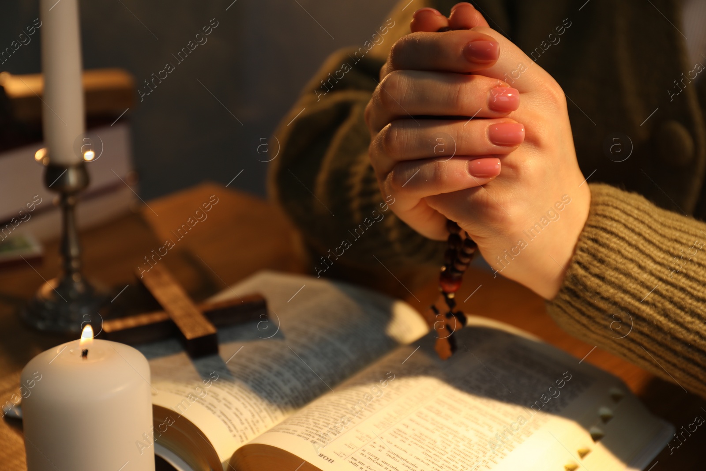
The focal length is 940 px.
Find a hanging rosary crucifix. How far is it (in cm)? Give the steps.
Location: (449, 290)
Edge pixels: (441, 358), (459, 227)
Span in the image = √((459 − 441)² + (358 − 227)²) = 132 px
True span ≈ 6.9 cm
Distance from the camera = focal length × true span / span in the image = 940 × 6.9 / 132 = 49.1 cm
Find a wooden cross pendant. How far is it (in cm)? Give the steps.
Location: (182, 316)
Edge pixels: (103, 322), (265, 314)
Span in the image = √((265 − 103)² + (322 − 314)²) = 162 px
True span ≈ 8.9 cm
Distance from the camera = focal length × true span / span in the image = 940 × 8.9 / 162 = 51.6 cm
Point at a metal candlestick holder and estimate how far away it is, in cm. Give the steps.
Location: (70, 282)
Edge pixels: (63, 332), (70, 165)
Span in the image = √((70 − 63)² + (332 − 165)²) = 167 px
True span ≈ 9.6 cm
Distance from the camera = focal length × true span / span in the image = 940 × 9.6 / 167 = 54.0 cm
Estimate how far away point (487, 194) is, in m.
0.445
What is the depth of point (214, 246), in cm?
66.6
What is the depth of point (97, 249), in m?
0.653
